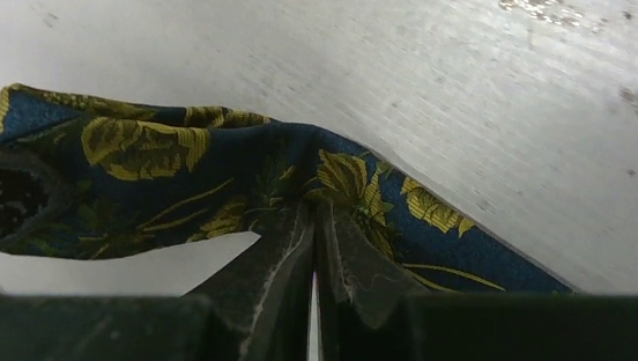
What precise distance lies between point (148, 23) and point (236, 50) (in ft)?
0.14

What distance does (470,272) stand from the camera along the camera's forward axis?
0.13m

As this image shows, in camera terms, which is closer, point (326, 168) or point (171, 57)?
point (326, 168)

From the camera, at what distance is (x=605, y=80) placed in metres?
0.12

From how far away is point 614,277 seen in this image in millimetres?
122

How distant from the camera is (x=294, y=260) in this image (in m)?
0.10

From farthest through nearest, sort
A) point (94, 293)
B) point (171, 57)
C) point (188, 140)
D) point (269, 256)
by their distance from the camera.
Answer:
point (94, 293) > point (171, 57) > point (188, 140) > point (269, 256)

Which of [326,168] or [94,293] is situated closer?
[326,168]

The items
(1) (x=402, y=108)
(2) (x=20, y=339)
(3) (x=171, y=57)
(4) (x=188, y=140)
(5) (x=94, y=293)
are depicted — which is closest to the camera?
(2) (x=20, y=339)

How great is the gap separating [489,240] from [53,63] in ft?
0.64

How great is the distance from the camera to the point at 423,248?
0.14 metres

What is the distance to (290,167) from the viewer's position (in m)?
0.15

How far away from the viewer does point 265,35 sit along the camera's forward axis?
0.16 m

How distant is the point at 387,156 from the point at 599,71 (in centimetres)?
5.9

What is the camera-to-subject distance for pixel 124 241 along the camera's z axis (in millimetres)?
121

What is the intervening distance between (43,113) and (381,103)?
0.09 m

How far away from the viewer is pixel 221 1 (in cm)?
17.1

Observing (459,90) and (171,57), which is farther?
(171,57)

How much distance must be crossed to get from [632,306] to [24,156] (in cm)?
9.9

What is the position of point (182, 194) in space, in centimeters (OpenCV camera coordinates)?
(-3.4, 0.3, 12.6)

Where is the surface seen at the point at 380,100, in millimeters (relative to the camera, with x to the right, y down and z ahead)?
(18, -24, 146)

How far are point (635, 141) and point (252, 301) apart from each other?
97 mm

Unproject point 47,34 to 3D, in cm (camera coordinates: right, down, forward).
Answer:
(-12.0, -6.5, 21.9)
